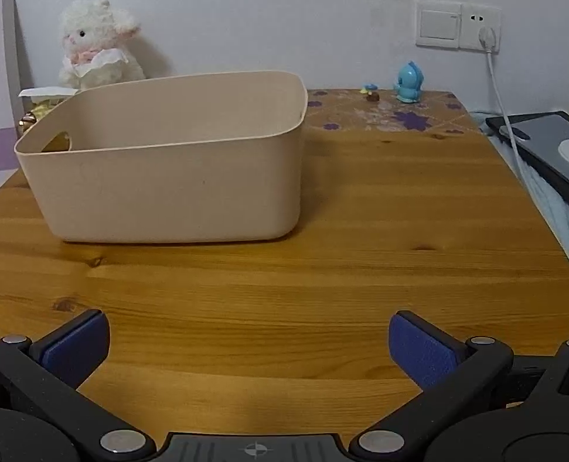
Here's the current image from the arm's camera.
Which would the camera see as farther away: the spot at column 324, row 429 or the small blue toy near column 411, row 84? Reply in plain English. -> The small blue toy near column 411, row 84 is farther.
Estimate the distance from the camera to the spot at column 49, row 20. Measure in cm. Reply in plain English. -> 73.0 cm from the camera.
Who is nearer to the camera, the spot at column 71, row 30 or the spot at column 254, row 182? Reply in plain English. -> The spot at column 254, row 182, I think.
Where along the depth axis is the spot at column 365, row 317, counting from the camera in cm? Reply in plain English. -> Close to 35.5 cm.
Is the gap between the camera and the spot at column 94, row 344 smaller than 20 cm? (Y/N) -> Y
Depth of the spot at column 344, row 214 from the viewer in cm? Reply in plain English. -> The spot at column 344, row 214 sits about 47.6 cm away.
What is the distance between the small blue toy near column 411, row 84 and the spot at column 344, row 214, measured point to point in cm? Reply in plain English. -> Approximately 37.4 cm.
